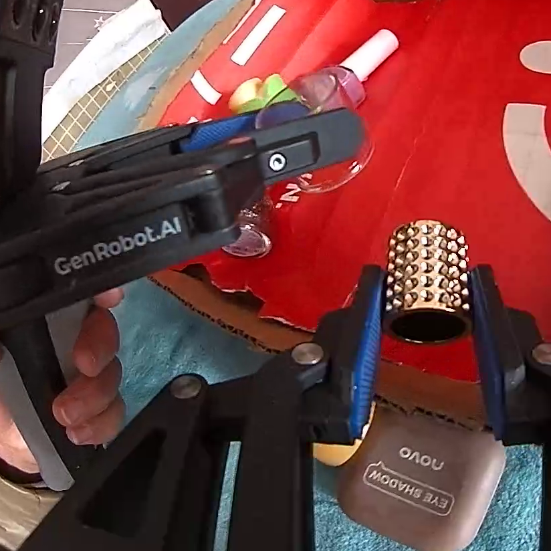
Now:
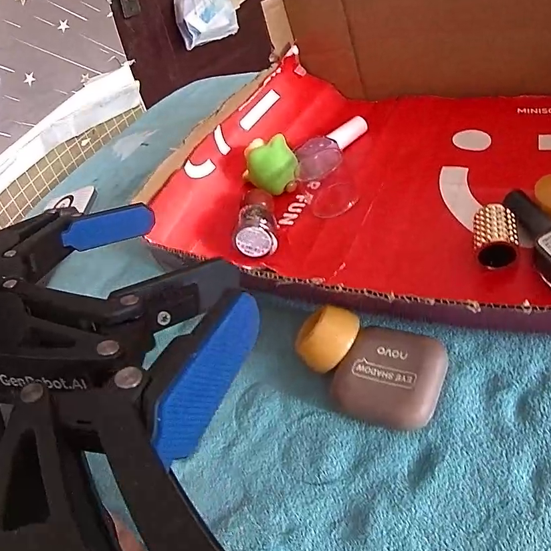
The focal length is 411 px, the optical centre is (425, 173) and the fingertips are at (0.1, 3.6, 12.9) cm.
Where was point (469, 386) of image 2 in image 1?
[533, 492]
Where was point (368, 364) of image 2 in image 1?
[387, 471]
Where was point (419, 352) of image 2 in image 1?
[460, 461]
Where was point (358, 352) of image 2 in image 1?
[373, 449]
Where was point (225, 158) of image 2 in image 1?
[212, 110]
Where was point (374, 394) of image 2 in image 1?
[396, 514]
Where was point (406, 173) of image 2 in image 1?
[454, 113]
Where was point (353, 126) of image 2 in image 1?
[379, 44]
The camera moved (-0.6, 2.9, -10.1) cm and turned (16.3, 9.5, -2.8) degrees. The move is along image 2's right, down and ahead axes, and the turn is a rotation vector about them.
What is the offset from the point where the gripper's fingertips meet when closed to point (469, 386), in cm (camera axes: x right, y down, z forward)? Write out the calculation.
In image 1: (533, 492)
Lens distortion: too large to triangulate
Depth by eye: about 17.3 cm
Right of the camera: about 2.1 cm
Down from the camera: about 10.0 cm
From the fingertips = (right, down, depth) - fingertips = (2.1, 10.0, 17.3) - (0.1, 3.6, 12.9) = (2.0, 6.4, 4.4) cm
If I closed now, would that point be between the fingertips? no
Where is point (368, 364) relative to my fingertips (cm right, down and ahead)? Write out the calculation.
In image 1: (387, 471)
Lens distortion: too large to triangulate
Depth by eye: about 17.2 cm
Right of the camera: about -2.6 cm
Down from the camera: about 8.7 cm
From the fingertips = (right, down, depth) - fingertips = (-2.6, 8.7, 17.2) - (0.1, 3.6, 12.9) = (-2.7, 5.1, 4.3) cm
If I closed now, would that point be between the fingertips? no
